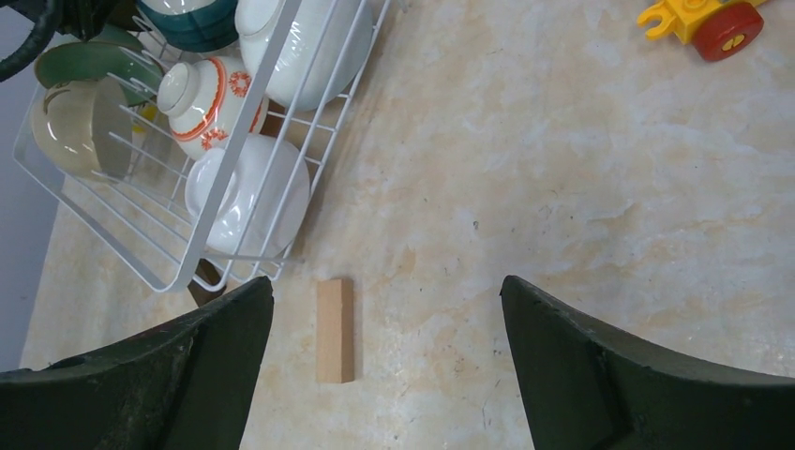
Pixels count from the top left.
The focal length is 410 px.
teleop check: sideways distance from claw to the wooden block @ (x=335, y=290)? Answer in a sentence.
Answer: For the fingers to line up with the wooden block @ (x=335, y=290), the hand should shift 4.3 centimetres to the left.
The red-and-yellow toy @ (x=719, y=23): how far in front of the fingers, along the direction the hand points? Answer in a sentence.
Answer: The approach-axis offset between the TCP and the red-and-yellow toy @ (x=719, y=23) is 12.7 centimetres.
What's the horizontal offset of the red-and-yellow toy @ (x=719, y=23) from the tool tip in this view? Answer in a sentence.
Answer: The horizontal offset in the image from the tool tip to the red-and-yellow toy @ (x=719, y=23) is 16.6 centimetres to the right.
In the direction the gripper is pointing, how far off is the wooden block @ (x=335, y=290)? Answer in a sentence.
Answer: The approach depth from the fingertips to the wooden block @ (x=335, y=290) is about 8.3 centimetres.
